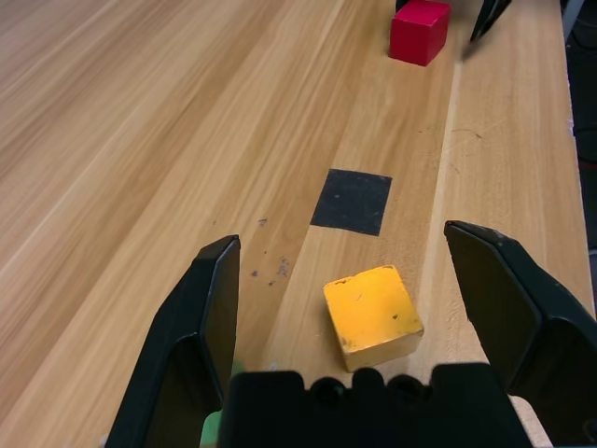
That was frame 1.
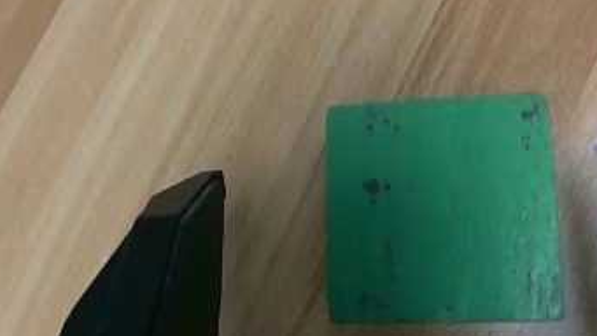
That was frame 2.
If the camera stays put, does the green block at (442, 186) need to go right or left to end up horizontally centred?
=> left
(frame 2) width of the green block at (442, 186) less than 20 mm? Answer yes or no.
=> no
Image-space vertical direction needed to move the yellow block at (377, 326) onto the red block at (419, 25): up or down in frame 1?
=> up
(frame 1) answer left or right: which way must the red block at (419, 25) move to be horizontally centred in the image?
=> left
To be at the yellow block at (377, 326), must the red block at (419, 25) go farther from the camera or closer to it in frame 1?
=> closer
